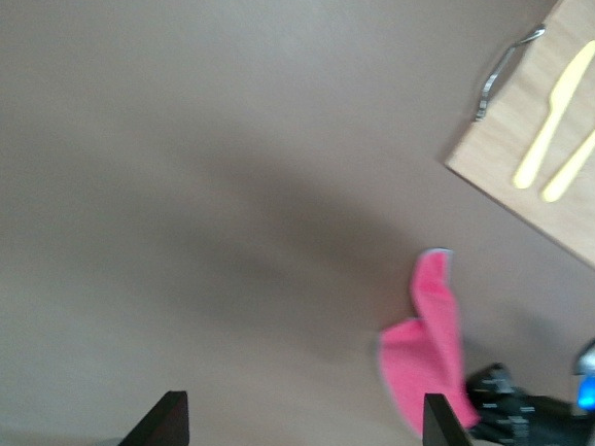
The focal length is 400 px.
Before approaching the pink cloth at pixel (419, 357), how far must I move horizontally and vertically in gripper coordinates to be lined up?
Right 0.135 m; down 0.130 m
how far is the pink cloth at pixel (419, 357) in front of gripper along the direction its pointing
0.403 m
